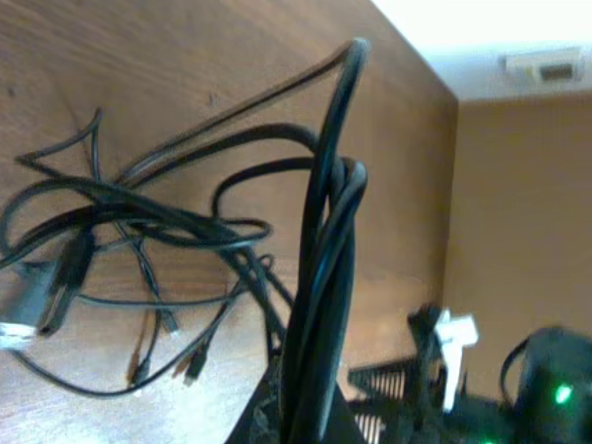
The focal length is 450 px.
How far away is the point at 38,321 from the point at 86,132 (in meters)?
0.131

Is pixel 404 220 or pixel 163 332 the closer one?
pixel 163 332

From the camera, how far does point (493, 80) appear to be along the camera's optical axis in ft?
3.027

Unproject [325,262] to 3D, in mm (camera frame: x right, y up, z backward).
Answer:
(6, -7, -84)

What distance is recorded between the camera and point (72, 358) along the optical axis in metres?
0.318

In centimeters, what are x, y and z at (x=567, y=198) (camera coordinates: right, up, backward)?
(57.8, 5.0, -93.0)

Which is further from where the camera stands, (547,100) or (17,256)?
(547,100)

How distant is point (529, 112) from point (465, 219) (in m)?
0.276

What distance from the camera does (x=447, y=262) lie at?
1056 mm

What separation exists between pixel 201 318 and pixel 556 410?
29.4 centimetres

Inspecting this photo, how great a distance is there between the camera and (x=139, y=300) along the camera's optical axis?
0.360m

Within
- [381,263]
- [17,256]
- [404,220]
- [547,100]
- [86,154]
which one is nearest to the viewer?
[17,256]

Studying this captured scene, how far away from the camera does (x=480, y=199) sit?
103.3 cm

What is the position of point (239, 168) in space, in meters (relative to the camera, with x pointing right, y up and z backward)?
(-0.055, 0.053, -0.445)

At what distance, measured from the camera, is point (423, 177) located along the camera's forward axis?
89.0 cm

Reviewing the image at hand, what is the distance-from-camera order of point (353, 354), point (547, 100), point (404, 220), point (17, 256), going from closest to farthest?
point (17, 256) → point (353, 354) → point (404, 220) → point (547, 100)

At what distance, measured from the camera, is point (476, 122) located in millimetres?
1052

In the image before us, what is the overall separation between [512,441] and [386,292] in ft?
1.419

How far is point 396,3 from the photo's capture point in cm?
67.2

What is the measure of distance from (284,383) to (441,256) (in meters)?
1.003

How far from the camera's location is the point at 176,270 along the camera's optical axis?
15.25 inches

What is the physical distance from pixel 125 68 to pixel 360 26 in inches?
15.81

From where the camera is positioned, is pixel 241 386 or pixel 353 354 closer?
pixel 241 386
